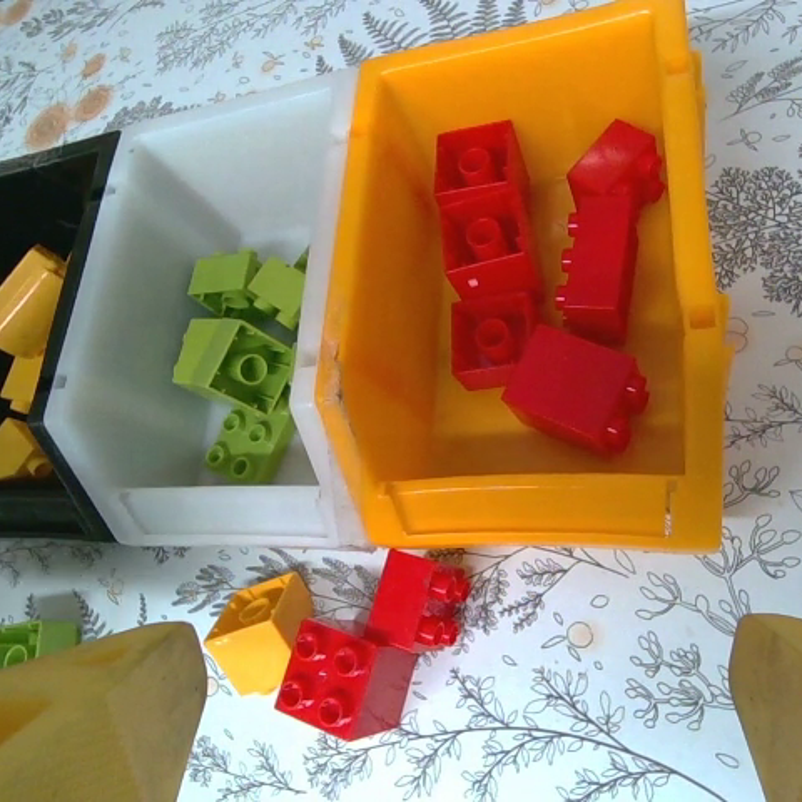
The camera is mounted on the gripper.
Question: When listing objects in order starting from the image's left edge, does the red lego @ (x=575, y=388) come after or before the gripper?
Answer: after

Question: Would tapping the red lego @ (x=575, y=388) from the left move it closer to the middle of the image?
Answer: no

